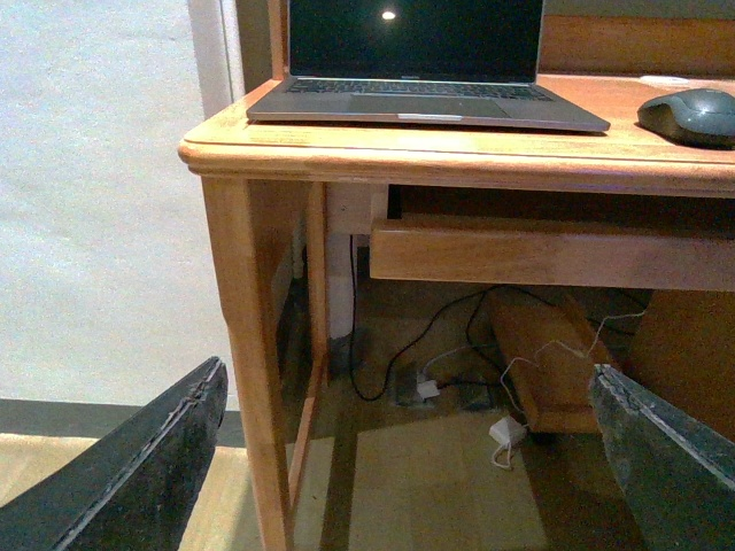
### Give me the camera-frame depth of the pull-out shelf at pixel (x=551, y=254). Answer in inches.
14.4 inches

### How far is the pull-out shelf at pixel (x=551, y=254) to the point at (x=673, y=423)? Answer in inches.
12.0 inches

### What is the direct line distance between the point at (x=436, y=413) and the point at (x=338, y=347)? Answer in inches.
11.2 inches

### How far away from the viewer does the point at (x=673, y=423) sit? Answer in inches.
3.1 inches

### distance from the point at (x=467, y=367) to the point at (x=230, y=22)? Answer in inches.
37.2 inches

